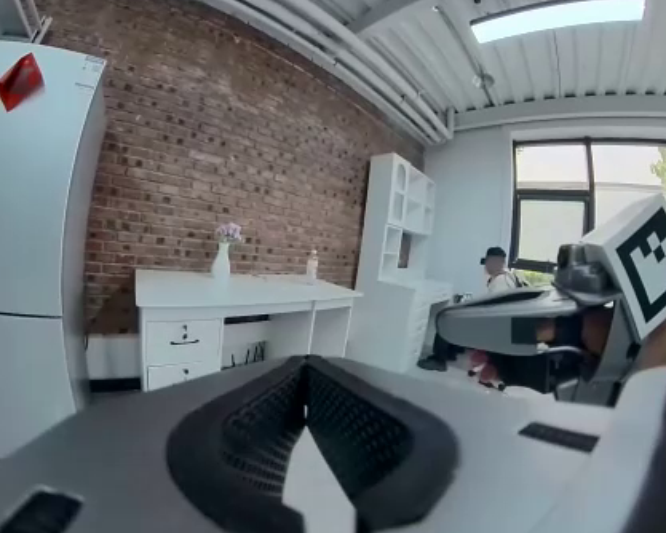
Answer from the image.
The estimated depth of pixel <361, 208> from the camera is 91.7 inches.
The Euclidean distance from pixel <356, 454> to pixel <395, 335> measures 81.0 inches.
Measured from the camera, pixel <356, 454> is 2.9 inches away.
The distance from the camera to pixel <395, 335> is 78.5 inches.
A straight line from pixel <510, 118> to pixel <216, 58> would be 128.1 inches long.
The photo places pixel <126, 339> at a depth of 41.5 inches.
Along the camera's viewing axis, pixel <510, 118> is 92.5 inches out.
